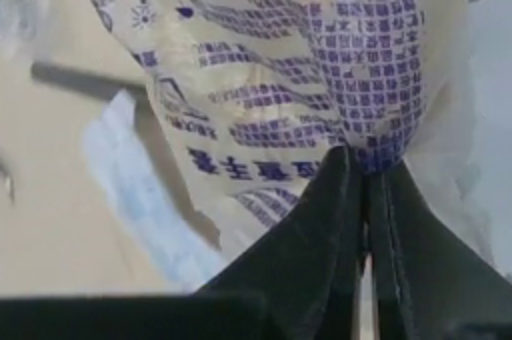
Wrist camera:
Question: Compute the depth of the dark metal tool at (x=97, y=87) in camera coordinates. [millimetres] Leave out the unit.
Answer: 360

